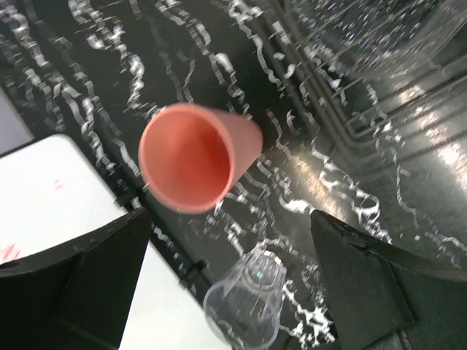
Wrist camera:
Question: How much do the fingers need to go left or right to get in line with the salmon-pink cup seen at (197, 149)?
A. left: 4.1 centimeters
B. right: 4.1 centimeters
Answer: A. left: 4.1 centimeters

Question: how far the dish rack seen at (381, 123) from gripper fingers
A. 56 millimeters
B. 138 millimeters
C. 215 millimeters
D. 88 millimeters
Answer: C. 215 millimeters

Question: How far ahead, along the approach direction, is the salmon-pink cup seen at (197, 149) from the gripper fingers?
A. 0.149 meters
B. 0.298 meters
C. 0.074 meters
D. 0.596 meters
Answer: A. 0.149 meters

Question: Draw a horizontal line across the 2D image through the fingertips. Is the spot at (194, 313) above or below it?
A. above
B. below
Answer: B. below

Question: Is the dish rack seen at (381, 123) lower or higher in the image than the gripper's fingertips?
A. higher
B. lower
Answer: A. higher

